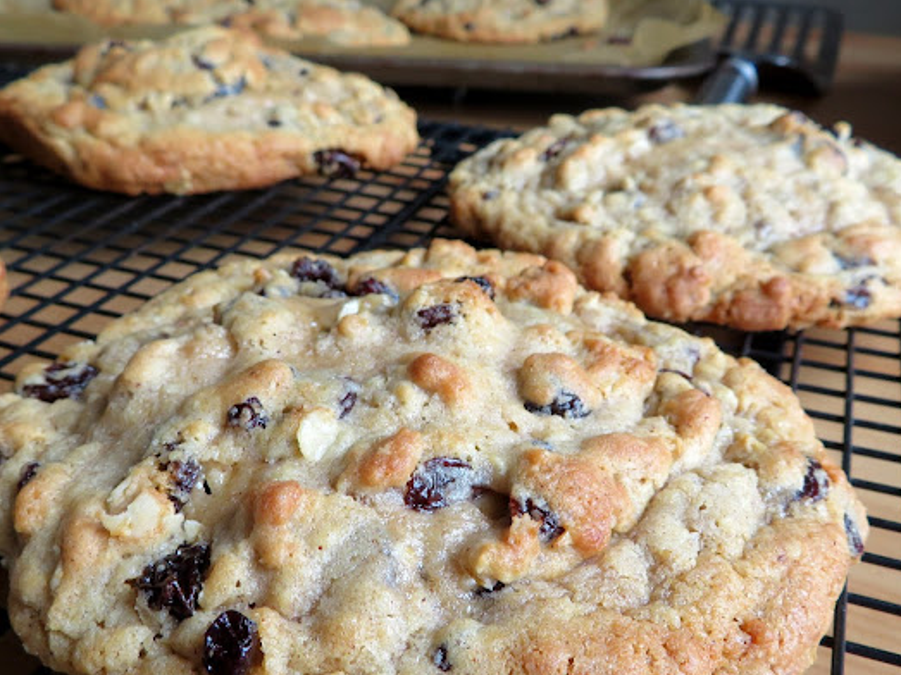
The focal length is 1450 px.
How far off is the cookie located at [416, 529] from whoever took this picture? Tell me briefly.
Depth: 7 inches.
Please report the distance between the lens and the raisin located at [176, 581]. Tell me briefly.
Looks like 7 inches.
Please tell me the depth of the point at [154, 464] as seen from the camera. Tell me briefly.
Roughly 8 inches.
